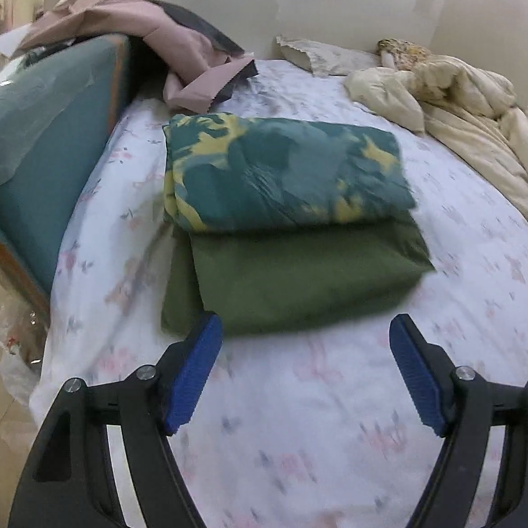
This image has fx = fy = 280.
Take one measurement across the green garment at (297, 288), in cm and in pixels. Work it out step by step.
Actual span ≈ 9.9 cm
Edge pixels: (293, 230), (300, 330)
Apparent span = √((300 - 293)² + (330 - 230)²) = 100 px
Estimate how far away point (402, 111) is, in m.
0.697
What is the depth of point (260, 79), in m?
0.795
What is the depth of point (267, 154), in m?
0.272
